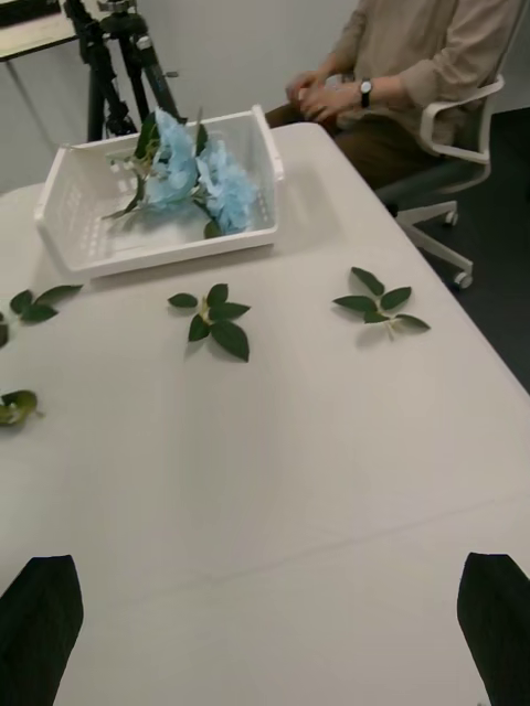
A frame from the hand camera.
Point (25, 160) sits 211.0 centimetres from the camera.
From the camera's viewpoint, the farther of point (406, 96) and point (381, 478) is point (406, 96).
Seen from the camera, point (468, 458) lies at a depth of 43.4 centimetres.
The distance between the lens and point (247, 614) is 37.0 centimetres.
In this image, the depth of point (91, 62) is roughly 93.5 centimetres.
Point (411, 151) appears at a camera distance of 113.9 centimetres.
